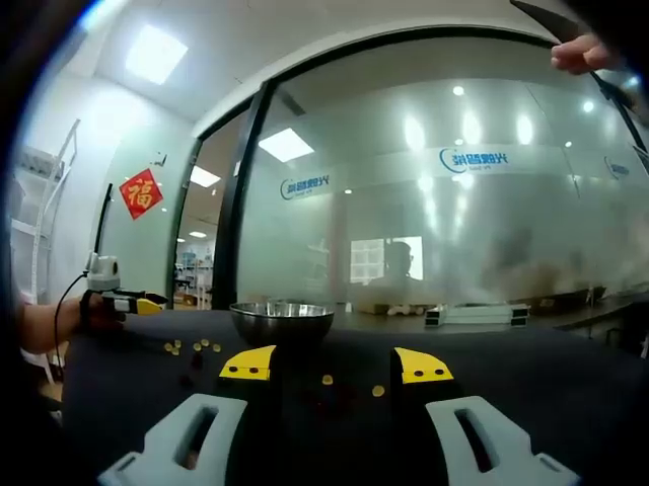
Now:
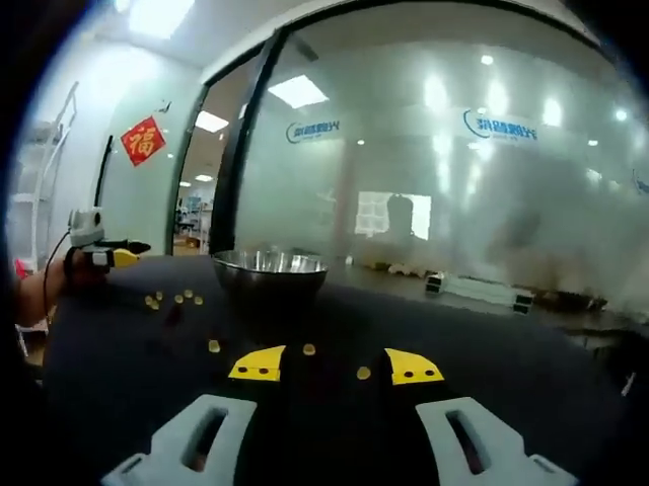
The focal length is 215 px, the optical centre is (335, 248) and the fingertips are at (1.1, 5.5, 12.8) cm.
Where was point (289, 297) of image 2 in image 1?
[300, 340]
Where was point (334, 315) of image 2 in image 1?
[340, 355]
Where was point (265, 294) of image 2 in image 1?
[279, 339]
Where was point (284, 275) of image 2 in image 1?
[295, 320]
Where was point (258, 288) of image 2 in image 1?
[272, 334]
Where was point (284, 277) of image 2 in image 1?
[295, 322]
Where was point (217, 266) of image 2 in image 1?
[234, 315]
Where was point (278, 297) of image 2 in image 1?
[290, 341]
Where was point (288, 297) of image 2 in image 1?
[299, 341]
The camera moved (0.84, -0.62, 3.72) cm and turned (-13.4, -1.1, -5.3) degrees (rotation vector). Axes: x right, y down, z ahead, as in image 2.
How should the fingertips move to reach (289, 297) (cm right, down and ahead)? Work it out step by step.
Match in image 1: (300, 340)
Lens distortion: too large to triangulate
Estimated depth ≈ 29.2 cm
Right of the camera ≈ -6.4 cm
Down from the camera ≈ 6.8 cm
Offset = (right, down, depth) - fingertips = (-6.4, 6.8, 29.2) - (1.1, 5.5, 12.8) = (-7.5, 1.3, 16.4) cm
Would closing now pinch that exact spot? no
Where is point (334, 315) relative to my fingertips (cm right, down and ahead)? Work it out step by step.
Match in image 1: (340, 355)
Lens distortion: too large to triangulate
Estimated depth ≈ 38.0 cm
Right of the camera ≈ -0.2 cm
Down from the camera ≈ 12.2 cm
Offset = (right, down, depth) - fingertips = (-0.2, 12.2, 38.0) - (1.1, 5.5, 12.8) = (-1.3, 6.7, 25.2) cm
Would closing now pinch that exact spot? no
